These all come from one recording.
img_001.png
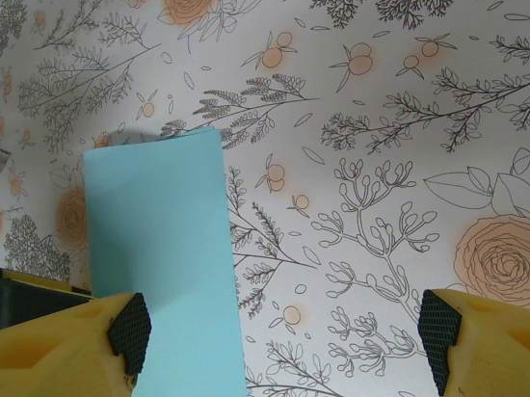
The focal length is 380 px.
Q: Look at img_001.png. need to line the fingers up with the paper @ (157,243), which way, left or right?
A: Left, judging by the image.
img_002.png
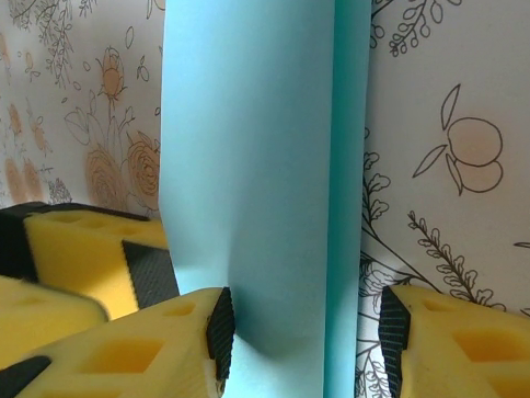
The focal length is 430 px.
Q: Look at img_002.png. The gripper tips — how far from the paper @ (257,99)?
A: 4.7 cm from the fingertips.
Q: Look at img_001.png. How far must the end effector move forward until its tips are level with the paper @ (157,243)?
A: Roughly 11.2 cm.
